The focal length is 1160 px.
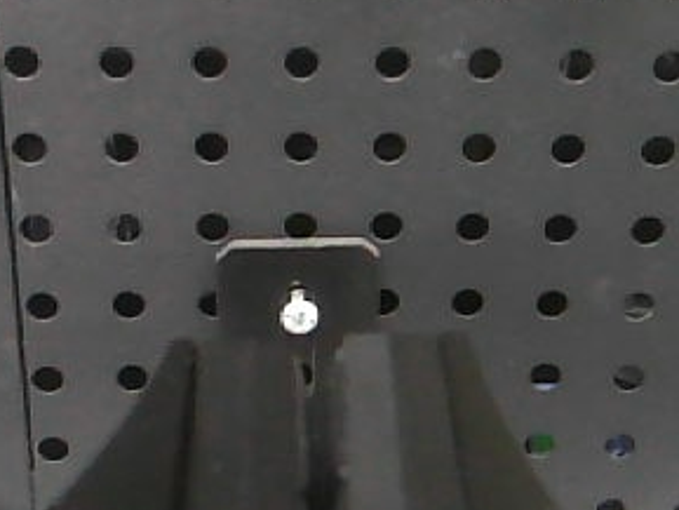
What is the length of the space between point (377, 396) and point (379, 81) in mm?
104

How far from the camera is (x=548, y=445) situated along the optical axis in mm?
234

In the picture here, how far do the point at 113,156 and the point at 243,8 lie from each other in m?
0.036

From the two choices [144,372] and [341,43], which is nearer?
[341,43]

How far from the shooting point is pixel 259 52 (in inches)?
7.50

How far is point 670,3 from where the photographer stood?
18.8cm

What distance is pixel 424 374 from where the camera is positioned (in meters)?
0.101

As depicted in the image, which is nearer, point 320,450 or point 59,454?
point 320,450

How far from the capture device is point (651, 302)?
21.7 cm

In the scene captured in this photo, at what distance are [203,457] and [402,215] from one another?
0.388ft

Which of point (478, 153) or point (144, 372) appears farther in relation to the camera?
point (144, 372)

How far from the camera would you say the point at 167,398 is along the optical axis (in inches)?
3.88

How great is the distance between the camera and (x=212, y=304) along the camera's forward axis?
0.217 m

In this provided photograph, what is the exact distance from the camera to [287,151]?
0.204 metres

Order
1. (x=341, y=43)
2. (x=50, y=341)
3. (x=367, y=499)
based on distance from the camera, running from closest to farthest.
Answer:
(x=367, y=499) → (x=341, y=43) → (x=50, y=341)

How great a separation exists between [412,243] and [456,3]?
45mm

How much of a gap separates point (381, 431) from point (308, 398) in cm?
1.0

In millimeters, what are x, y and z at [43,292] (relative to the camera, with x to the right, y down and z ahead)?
(-54, 7, 211)

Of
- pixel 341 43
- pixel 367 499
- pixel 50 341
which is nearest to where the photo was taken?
pixel 367 499

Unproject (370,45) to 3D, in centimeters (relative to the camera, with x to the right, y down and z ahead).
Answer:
(0.5, -3.5, 19.0)

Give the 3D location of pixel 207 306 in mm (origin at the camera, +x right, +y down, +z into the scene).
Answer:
(-24, 10, 217)

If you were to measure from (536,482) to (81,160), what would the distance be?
0.129 m

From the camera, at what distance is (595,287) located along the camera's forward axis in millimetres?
212
